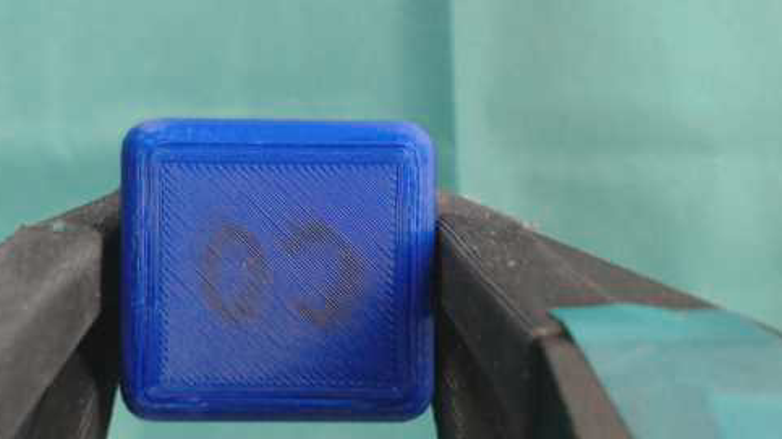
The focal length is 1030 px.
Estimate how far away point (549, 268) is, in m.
0.119
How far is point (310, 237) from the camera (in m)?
0.139
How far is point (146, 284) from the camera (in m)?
0.139
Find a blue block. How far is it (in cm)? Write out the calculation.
Position in the image: (279, 237)
Edges: (122, 269), (429, 269)
Size in pixels = 429 - 122 = 307 px
Physical size ~ 4.1 cm
Distance from the camera = focal length * physical size / size in pixels = 1030 * 4.1 / 307 = 13.8 cm
